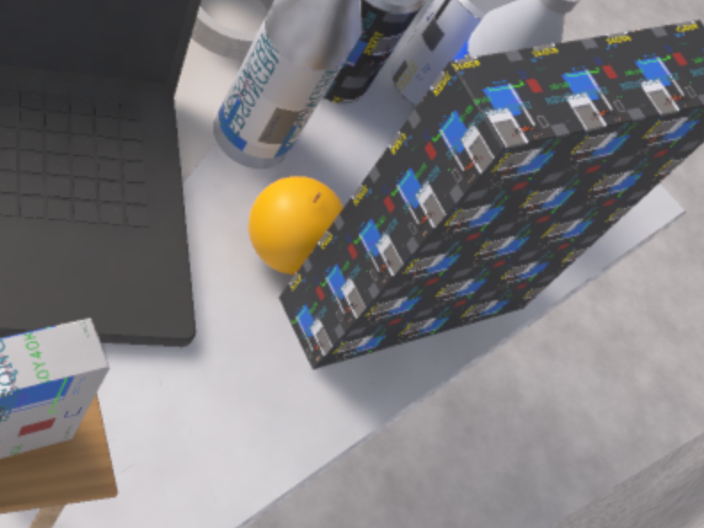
Which is nearest the camera out of point (96, 157) and point (509, 136)? Closer: point (509, 136)
Distance of point (36, 155) from the lens (mm)? Roughly 843 millimetres from the viewpoint.
Can you tell how far point (288, 45) is from the camera (mm)? Close to 823 millimetres.
the depth at the box at (507, 184) (mm)? That's 698 millimetres.
nearer the camera? point (486, 304) or point (660, 445) Going with point (486, 304).
Find the depth of point (438, 141). Answer in mm. Around 689 millimetres.
How far is point (96, 157) from the box at (507, 184) (mm)? I'd say 322 millimetres.
How far does point (660, 445) sit from point (288, 45) (mm)? It comes to 1161 millimetres.
